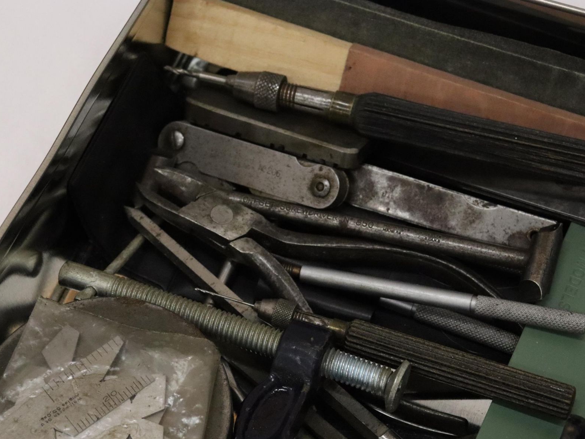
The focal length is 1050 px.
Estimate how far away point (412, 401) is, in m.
0.391
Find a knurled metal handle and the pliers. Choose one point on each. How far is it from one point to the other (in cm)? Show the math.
Knurled metal handle: pixel (530, 315), depth ≈ 37.7 cm
Pliers: pixel (273, 238), depth ≈ 40.9 cm
Offset across the image ≈ 9.8 cm
Depth offset = 40.9 − 37.7 = 3.2 cm
Distance = √(offset across the image² + depth offset²) = √(9.8² + 3.2²) = 10.3 cm
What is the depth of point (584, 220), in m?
0.406
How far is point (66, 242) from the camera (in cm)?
41.9
